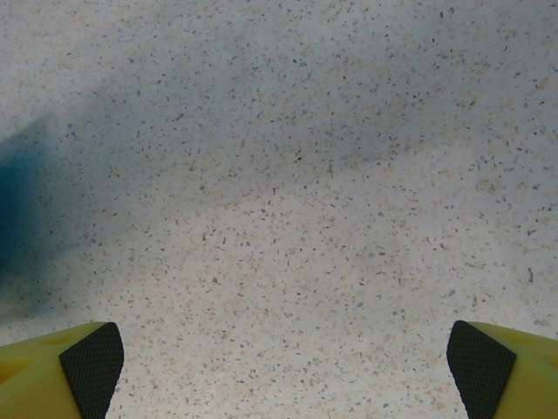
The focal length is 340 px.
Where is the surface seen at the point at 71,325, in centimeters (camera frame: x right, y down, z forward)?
(-16.5, 8.8, 26.6)

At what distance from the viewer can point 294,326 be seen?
0.22m

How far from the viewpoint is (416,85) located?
219 millimetres

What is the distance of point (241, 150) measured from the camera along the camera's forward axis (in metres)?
0.25

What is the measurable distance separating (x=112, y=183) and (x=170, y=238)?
0.234ft

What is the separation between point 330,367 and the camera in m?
0.21

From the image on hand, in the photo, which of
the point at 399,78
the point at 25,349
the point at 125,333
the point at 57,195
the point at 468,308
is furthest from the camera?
the point at 57,195

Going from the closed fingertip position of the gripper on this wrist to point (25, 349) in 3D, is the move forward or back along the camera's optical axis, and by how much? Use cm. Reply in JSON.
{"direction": "back", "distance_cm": 2.0}

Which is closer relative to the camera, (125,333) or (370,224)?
(370,224)

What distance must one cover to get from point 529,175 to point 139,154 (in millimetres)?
267

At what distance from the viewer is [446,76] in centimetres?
21.5

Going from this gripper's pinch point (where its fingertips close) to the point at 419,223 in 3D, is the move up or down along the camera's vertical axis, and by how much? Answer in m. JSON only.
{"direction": "up", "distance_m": 0.029}

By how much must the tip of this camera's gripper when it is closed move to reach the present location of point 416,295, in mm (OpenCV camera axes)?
(80, 15, 110)

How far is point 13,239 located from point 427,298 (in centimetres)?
33.4

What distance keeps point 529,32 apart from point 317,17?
5.28 inches

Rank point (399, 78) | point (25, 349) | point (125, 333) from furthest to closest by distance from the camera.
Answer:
1. point (125, 333)
2. point (399, 78)
3. point (25, 349)

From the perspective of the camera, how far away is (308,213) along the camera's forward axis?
0.23 meters

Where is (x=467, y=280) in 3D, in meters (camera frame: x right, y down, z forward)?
(0.109, 0.039, 0.196)

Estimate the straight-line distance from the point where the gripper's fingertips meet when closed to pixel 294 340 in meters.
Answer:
0.13

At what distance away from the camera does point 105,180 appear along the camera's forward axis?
0.904ft

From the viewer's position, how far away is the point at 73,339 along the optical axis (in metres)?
0.08

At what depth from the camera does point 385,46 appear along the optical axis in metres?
0.23

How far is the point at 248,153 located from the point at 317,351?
141 mm

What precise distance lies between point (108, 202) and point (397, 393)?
0.810 feet

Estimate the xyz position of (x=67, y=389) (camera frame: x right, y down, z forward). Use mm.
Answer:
(-45, 38, 72)

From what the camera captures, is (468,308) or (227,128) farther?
(227,128)
